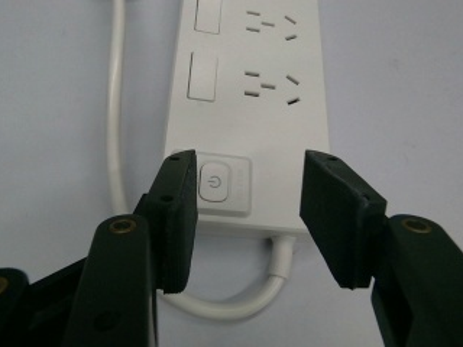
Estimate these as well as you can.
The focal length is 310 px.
[request] Camera directions only: what left/right, up/down and forward/back move takes the power strip seen at <248, 104> to the rectangular switch seen at <204, 61>? Measure in metres.
[reply] 0.023 left, 0.024 up, 0.004 forward
[request] So the gripper opens to 0.03 m. Is the rectangular switch too wide for it?
[reply] no
